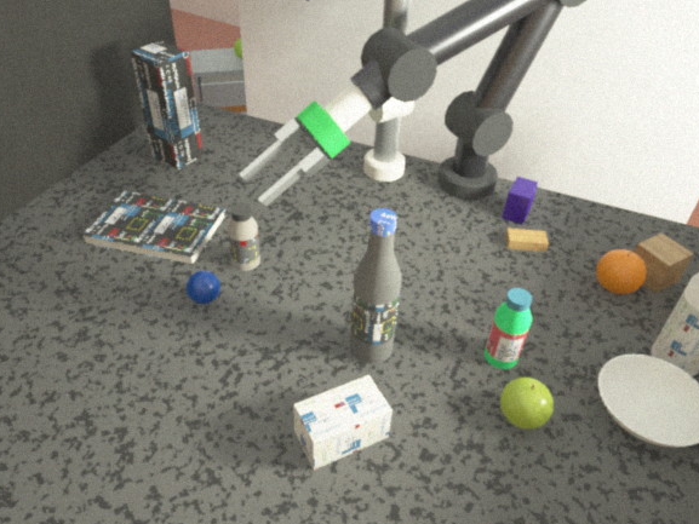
What is the depth value of the ball at [202, 287]? Tell me briefly.
Close to 85.0 cm.
What's the 3D distance the bottle at [244, 239] to the box at [342, 421]? Answer in a sentence.
It comes to 34.6 cm.
What's the distance from my viewpoint to pixel [9, 102]? Tell me briefly.
95.5 cm, roughly.
Roughly how far is pixel [284, 208] from pixel [605, 444] in the actual scene? Tell me briefly.
~63.3 cm
